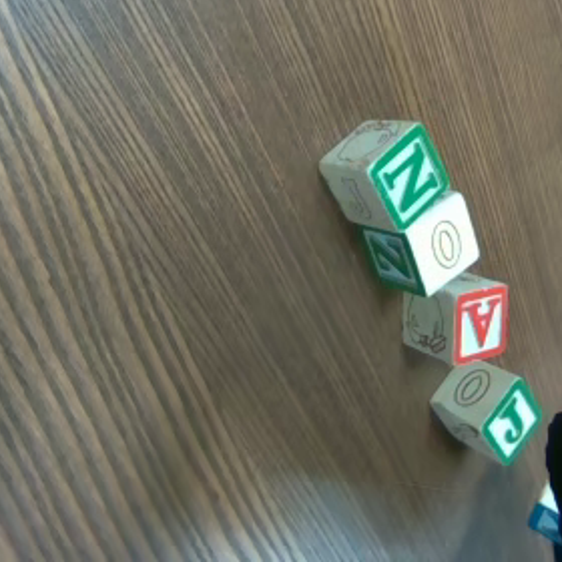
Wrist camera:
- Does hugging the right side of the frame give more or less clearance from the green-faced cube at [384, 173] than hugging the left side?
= less
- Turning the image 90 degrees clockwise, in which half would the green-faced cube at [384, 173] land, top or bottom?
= bottom
